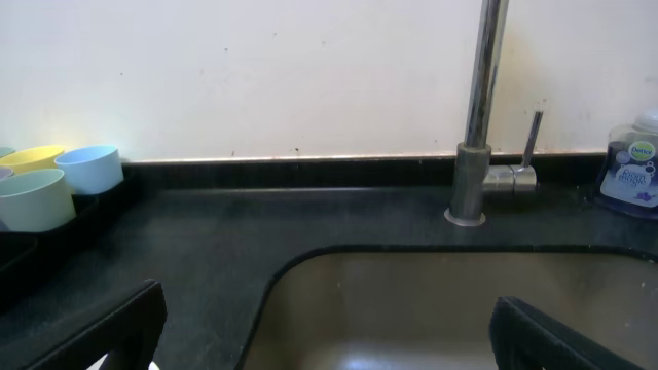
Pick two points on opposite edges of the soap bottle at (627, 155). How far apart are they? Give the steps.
Actual size ≈ 10.8 cm
Endpoints: (627, 124), (627, 214)
Size in the image = 214 - 124 = 90 px
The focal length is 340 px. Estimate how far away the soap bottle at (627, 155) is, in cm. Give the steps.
Distance from the camera = focal length · actual size / size in the image = 340 · 10.8 / 90 = 40.8 cm
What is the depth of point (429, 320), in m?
0.348
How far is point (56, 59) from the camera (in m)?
0.470
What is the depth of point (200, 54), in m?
0.453
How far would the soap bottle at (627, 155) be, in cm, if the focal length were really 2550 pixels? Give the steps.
Distance from the camera = focal length · actual size / size in the image = 2550 · 10.8 / 90 = 306.0 cm
